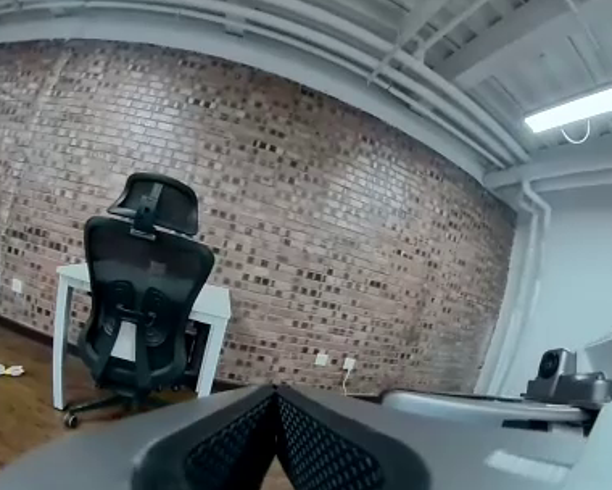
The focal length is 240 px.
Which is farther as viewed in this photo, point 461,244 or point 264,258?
point 461,244

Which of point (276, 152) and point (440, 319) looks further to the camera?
point (440, 319)

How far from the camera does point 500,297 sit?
96.93 inches

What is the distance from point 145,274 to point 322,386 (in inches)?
61.43

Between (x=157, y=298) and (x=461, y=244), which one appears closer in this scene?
(x=157, y=298)

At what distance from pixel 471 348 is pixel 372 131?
95.44 inches

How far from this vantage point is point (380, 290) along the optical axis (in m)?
1.89

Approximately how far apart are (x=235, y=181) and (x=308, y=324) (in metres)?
1.12

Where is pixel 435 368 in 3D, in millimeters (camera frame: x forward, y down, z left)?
(2121, 1185, -1317)

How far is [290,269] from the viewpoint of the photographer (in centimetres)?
165.4

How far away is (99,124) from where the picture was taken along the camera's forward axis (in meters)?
1.23

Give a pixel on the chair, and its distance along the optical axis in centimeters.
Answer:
(140, 297), 81.4 centimeters

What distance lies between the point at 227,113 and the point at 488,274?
2908mm

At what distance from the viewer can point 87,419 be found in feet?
2.35

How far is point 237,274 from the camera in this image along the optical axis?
1.54m

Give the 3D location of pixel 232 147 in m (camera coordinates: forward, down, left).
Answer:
(1.540, -0.664, 0.477)

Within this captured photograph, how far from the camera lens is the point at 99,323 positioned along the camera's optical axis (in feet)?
2.50

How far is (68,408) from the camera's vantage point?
0.68 meters
